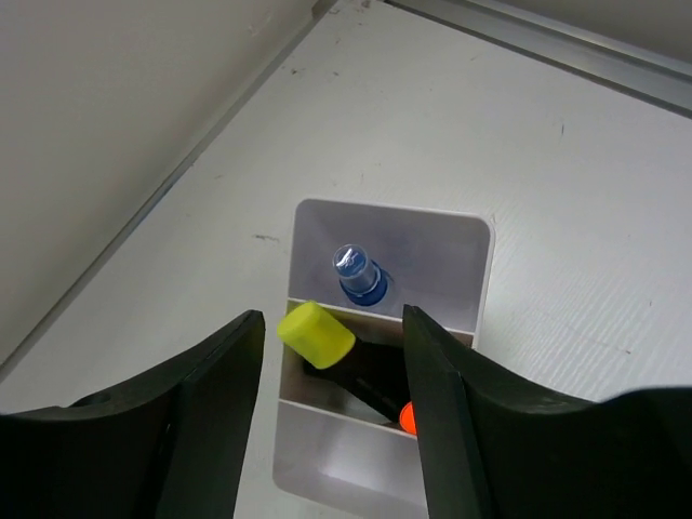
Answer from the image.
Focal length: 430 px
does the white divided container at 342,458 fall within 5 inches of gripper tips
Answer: No
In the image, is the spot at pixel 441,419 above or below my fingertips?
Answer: Below
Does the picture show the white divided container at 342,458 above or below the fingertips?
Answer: Below
